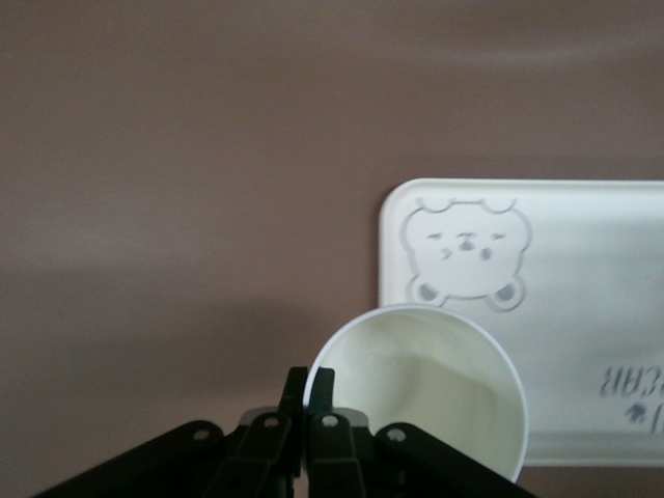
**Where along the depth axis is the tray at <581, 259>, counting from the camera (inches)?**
12.5 inches

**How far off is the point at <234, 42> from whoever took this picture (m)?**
0.320 metres

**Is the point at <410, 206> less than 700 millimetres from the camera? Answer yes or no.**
yes

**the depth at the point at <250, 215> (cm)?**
31.8 centimetres

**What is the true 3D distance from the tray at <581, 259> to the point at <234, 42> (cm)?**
32.7 centimetres

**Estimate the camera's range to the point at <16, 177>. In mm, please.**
316 millimetres

